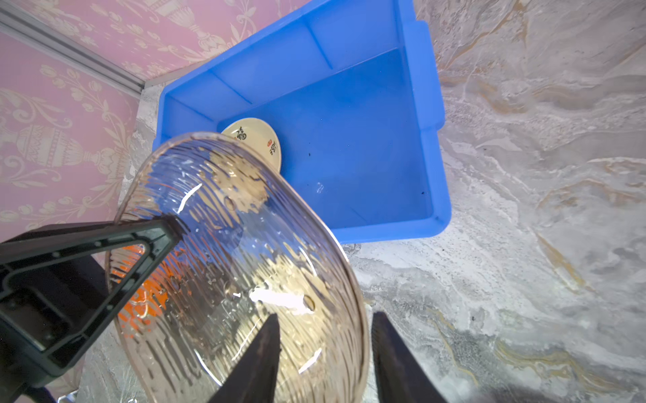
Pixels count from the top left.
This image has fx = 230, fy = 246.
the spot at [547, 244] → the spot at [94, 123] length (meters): 0.875
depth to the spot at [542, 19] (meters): 0.237
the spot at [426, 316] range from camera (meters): 0.238
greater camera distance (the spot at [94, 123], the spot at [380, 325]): spot at [94, 123]
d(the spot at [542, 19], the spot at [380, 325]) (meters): 0.338
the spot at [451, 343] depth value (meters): 0.225
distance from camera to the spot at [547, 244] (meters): 0.207
